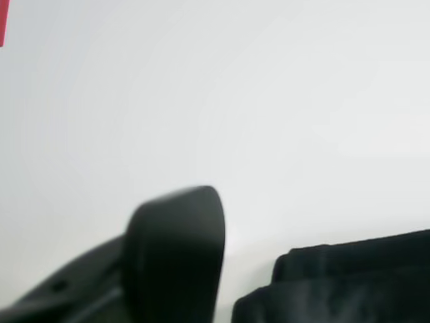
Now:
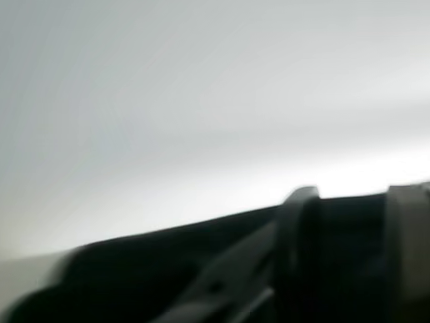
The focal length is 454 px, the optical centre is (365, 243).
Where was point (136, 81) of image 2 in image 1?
[332, 104]
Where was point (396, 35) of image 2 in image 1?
out of view
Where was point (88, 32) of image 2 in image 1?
[291, 60]
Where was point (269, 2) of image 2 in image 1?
out of view
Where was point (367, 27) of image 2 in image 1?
out of view
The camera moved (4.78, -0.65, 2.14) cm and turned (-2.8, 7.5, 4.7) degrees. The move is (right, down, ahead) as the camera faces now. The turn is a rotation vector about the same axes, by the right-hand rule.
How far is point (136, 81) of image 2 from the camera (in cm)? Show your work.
Match in image 1: (332, 104)
Lens distortion: small
Without the rotation = (332, 104) rotated by (2.8, -7.5, -4.7) degrees = (258, 82)
Disparity in x = 258 − 136 = 122 px
Pixels from centre = 258 − 365 = -107 px
Depth = (focal length × move right − pixels from centre × move ahead) ÷ disparity = (454 × 4.78 − (-107) × 2.14) ÷ 122 = (2170.12 − (-228.98)) ÷ 122 = 2399.1 ÷ 122 = 19.7 cm
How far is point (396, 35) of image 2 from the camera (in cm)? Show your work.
Match in image 1: out of view, so can't triangulate
Depth by eye ≈ 17.8 cm
